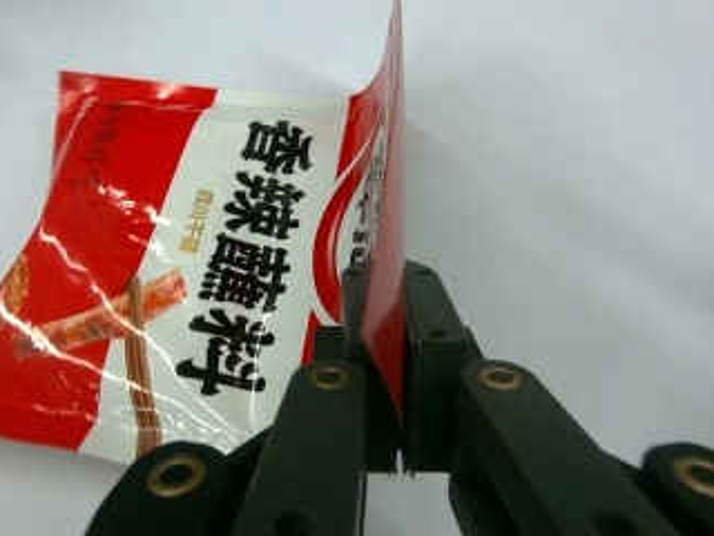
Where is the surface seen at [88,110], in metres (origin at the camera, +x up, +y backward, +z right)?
(0.063, -0.190, -0.108)

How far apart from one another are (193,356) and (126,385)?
0.068 ft

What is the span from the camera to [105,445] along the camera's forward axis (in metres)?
0.135

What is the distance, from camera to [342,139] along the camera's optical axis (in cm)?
19.8

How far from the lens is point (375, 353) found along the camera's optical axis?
0.082m

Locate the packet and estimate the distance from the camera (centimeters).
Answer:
[172,278], 15.9 centimeters

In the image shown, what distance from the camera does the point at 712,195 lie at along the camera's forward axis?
0.606 feet

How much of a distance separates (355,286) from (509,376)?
38 millimetres

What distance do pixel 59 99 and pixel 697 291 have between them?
255mm

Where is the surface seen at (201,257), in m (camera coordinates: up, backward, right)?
(0.003, -0.165, -0.053)

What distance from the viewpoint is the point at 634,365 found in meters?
0.156

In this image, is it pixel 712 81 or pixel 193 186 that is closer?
pixel 193 186

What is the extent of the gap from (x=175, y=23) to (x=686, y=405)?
0.268 meters

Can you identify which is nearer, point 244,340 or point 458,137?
point 244,340

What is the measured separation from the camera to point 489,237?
0.178 metres

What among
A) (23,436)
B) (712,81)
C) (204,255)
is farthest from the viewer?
(712,81)

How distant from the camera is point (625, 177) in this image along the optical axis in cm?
18.9

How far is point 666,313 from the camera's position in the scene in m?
0.164
